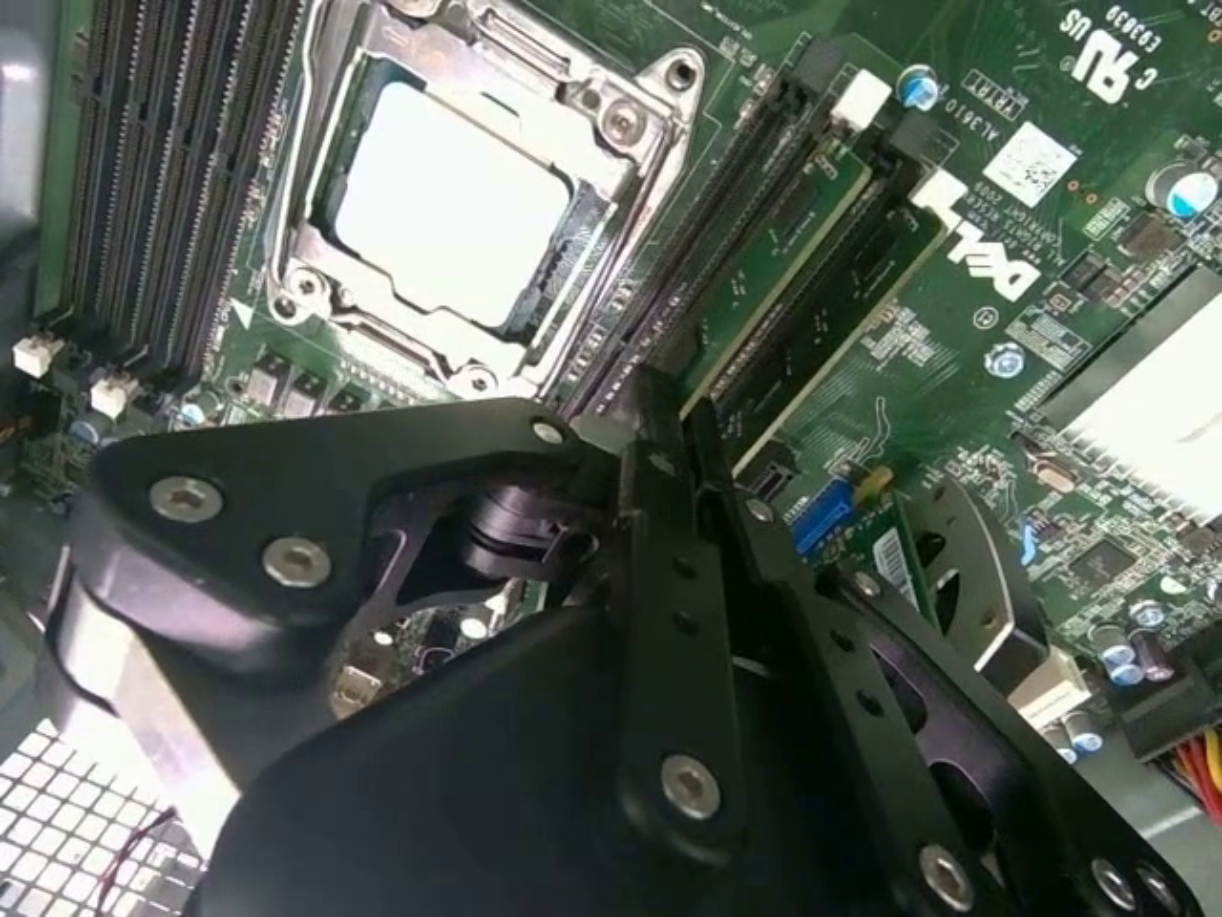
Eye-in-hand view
Which is closer to where the photo was taken from, the square metallic processor seen at (447, 209) or the motherboard? -> The motherboard
73 mm wide hole, the square metallic processor seen at (447, 209) pass or not
Write 1 for yes and 0 for no. -> 1
